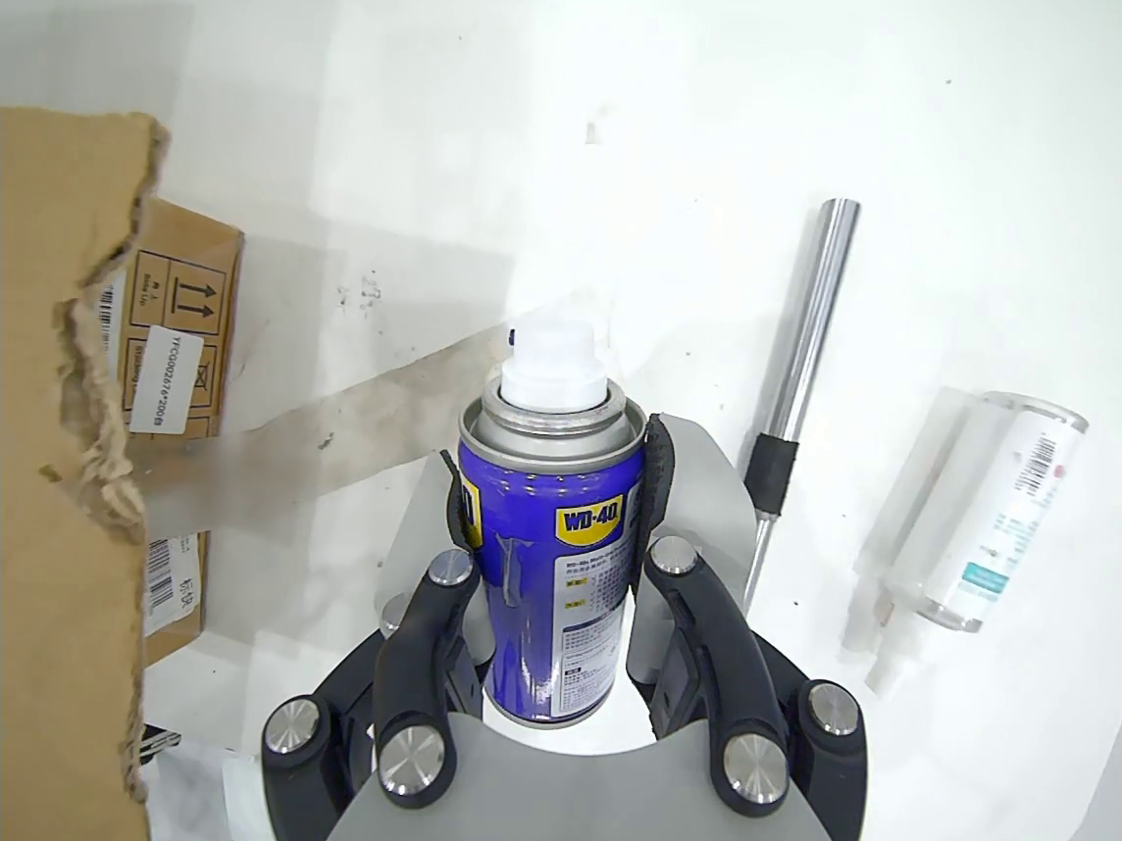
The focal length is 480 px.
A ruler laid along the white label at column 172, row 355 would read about 0.05 meters.
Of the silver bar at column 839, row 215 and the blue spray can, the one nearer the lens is the blue spray can.
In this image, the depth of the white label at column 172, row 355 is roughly 0.22 meters.
